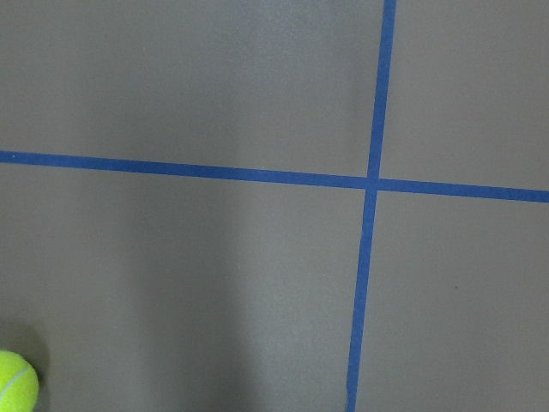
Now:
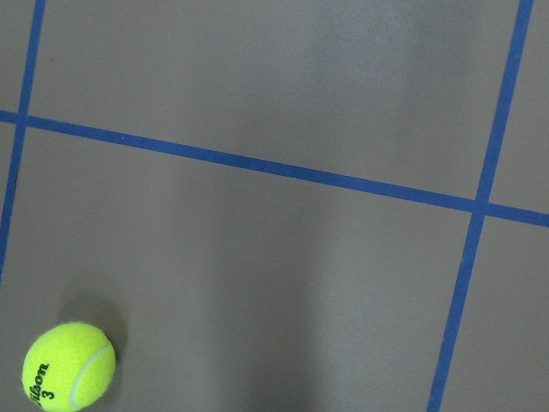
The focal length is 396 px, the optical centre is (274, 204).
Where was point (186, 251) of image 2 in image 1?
[98, 262]
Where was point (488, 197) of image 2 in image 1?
[378, 174]
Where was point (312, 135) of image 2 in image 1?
[209, 132]
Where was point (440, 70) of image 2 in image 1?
[321, 59]
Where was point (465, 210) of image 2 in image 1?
[359, 188]
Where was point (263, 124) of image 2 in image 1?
[159, 126]
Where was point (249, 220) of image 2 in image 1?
[158, 222]
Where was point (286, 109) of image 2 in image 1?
[180, 109]
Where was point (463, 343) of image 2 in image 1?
[372, 309]
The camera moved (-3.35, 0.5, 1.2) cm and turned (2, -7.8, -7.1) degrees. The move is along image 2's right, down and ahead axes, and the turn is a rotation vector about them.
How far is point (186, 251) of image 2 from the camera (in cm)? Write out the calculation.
Same point in image 1: (98, 262)
Lens distortion: small
Without the rotation = (98, 262) rotated by (-2, 7.8, 7.1) degrees = (152, 255)
Parallax in x = 152 - 186 = -34 px
Pixels from centre = 152 - 274 = -122 px
Depth = (focal length × move right - pixels from centre × move ahead) / parallax = (396 × (-3.35) - (-122) × 1.2) / (-34) = (-1326.6 - (-146.4)) / (-34) = -1180.2 / (-34) = 34.7 cm
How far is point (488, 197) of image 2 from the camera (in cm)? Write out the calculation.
Same point in image 1: (378, 174)
Lens distortion: small
Without the rotation = (378, 174) rotated by (-2, 7.8, 7.1) degrees = (440, 204)
Parallax in x = 440 - 488 = -48 px
Pixels from centre = 440 - 274 = 166 px
Depth = (focal length × move right - pixels from centre × move ahead) / parallax = (396 × (-3.35) - 166 × 1.2) / (-48) = (-1326.6 - 199.2) / (-48) = -1525.8 / (-48) = 31.8 cm
